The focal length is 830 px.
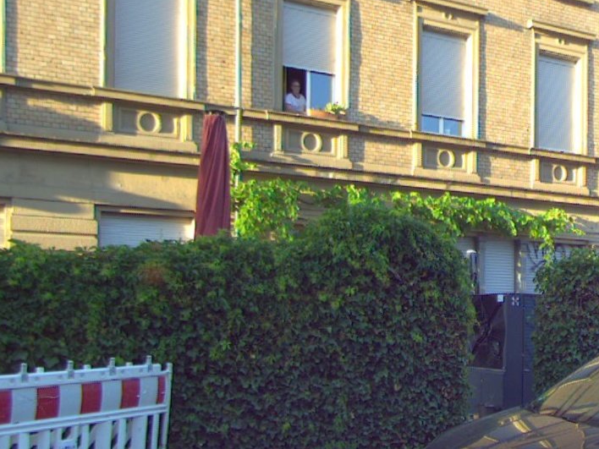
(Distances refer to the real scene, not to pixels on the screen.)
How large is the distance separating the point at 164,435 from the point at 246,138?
820 cm

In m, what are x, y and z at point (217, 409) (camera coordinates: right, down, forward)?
(-0.77, 1.69, 8.11)

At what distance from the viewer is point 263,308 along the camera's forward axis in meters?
8.38

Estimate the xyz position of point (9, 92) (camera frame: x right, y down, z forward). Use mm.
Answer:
(-4433, -1938, 14684)

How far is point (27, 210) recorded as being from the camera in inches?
573

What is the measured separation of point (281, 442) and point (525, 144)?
1136 cm

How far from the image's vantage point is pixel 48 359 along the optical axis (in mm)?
7639

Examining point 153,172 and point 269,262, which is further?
point 153,172

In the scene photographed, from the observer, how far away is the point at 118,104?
15238mm

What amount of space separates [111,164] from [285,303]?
743 cm

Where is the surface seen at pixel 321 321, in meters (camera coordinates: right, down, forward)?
(0.23, 0.94, 8.48)

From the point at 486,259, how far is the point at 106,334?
11.3 metres

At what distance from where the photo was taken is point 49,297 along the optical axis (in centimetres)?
779

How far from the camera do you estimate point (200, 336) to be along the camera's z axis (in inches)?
321

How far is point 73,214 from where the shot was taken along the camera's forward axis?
14.8 m

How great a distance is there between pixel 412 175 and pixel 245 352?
912 cm

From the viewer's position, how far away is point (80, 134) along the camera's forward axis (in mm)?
14680

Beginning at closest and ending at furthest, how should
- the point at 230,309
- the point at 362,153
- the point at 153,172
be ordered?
the point at 230,309 → the point at 153,172 → the point at 362,153

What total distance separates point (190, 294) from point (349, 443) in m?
2.17

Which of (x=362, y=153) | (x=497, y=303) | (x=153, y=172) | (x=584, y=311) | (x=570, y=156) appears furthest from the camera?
(x=570, y=156)

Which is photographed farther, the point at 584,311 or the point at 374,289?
the point at 584,311

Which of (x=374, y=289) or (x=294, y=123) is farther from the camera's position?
(x=294, y=123)

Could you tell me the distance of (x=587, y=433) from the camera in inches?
182
